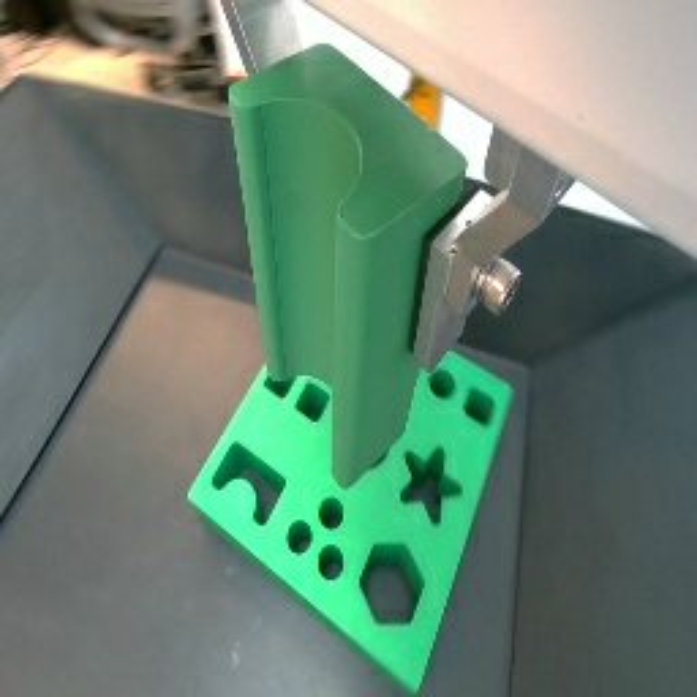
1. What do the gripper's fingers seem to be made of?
Silvery metal
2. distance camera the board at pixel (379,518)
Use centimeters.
Approx. 37.4 cm
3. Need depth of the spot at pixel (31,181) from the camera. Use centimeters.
Approx. 49.0 cm
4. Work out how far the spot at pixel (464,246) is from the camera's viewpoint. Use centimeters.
Approx. 10.7 cm
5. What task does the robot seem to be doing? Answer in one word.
Insertion
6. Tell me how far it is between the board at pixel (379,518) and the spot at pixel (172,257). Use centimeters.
Approx. 39.1 cm
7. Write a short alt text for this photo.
A robot gripper holds a long green grooved block above a bright green board with cut-out holes in a grey bin.
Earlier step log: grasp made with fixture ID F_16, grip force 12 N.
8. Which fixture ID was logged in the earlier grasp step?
The fixture ID logged was F_16.
